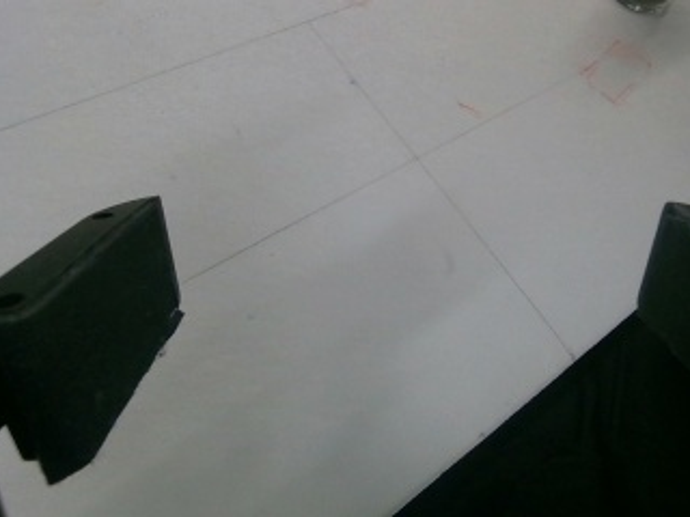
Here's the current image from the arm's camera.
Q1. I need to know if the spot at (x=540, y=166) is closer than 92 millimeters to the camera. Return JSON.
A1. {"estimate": false}

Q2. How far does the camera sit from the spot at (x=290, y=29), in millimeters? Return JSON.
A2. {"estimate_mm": 230}

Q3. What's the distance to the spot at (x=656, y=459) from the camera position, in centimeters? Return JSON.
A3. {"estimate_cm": 16.8}

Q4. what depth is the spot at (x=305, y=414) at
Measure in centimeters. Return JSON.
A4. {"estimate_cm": 16.3}

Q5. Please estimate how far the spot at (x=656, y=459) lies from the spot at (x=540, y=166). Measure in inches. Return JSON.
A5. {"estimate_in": 5.2}

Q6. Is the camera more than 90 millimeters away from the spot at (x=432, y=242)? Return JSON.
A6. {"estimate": true}

